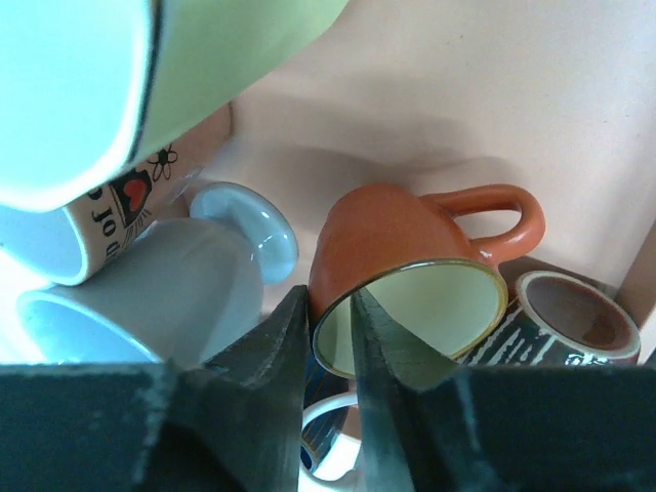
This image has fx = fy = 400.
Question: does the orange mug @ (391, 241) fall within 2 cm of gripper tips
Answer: No.

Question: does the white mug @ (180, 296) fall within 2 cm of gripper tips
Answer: No.

